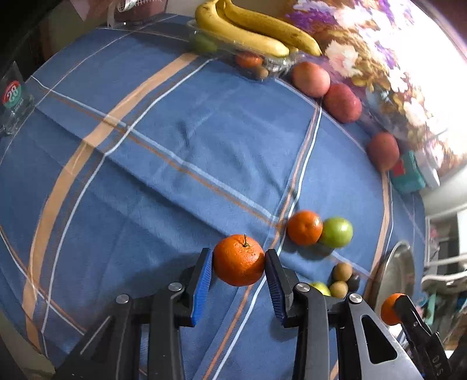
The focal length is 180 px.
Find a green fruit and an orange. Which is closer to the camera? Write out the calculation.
Green fruit: at (338, 230), depth ~ 16.9 cm
Orange: at (237, 256), depth ~ 11.0 cm
Compare the depths: 11.0 < 16.9
Closer: orange
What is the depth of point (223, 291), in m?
0.150
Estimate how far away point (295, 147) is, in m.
0.216
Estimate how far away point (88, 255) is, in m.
0.118
